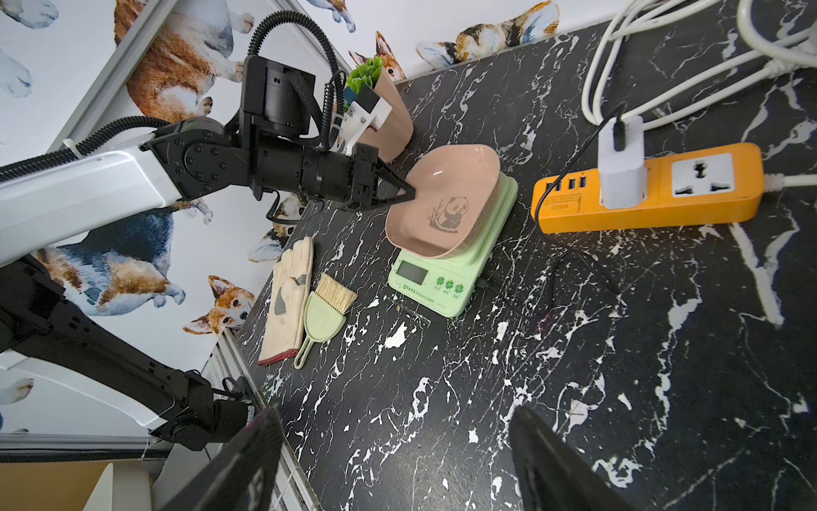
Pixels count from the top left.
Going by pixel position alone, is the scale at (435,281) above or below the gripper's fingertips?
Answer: above
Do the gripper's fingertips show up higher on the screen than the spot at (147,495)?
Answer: yes
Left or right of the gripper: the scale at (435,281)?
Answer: right
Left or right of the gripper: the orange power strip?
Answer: right
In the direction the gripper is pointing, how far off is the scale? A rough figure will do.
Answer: 24 centimeters
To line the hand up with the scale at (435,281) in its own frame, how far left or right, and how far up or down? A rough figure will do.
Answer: right: 5 centimeters and down: 9 centimeters
